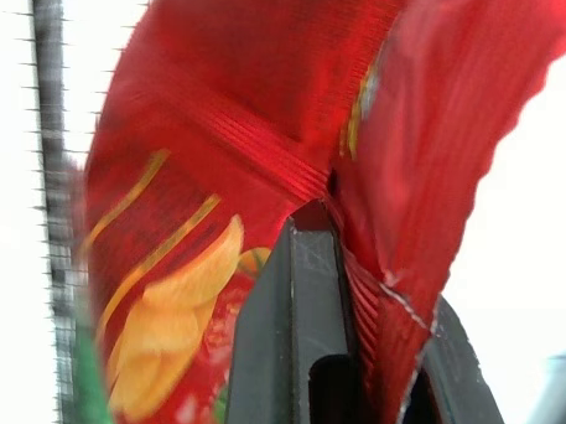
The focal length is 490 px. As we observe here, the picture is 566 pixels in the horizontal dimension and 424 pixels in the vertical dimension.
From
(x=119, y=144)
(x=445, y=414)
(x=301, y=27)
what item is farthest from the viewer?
(x=119, y=144)

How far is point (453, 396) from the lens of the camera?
63 mm

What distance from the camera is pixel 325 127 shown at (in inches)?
4.28

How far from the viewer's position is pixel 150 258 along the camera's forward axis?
0.430 feet

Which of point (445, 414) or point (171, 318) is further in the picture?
point (171, 318)

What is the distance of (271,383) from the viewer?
2.45 inches

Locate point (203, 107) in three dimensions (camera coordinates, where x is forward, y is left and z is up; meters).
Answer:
(0.132, 0.022, 0.029)

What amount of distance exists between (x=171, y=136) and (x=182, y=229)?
0.03 meters

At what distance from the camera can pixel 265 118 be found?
120 mm

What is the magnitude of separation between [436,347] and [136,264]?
90 millimetres

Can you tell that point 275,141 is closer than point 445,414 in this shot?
No

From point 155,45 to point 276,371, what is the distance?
0.373 feet

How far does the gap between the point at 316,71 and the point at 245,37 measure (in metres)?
0.02

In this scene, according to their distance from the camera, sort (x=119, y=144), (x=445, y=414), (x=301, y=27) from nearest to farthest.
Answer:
(x=445, y=414) < (x=301, y=27) < (x=119, y=144)

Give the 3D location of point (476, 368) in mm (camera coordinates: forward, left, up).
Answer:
(66, -26, -21)

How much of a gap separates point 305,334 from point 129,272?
0.08 metres

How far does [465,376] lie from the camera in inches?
2.57

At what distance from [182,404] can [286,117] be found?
0.07 m

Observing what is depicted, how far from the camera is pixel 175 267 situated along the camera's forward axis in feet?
0.41

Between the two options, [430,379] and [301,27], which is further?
[301,27]

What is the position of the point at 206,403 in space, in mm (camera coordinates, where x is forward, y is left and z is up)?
(108, 17, -42)

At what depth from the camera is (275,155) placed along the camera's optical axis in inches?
4.62

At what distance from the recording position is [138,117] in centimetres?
14.7
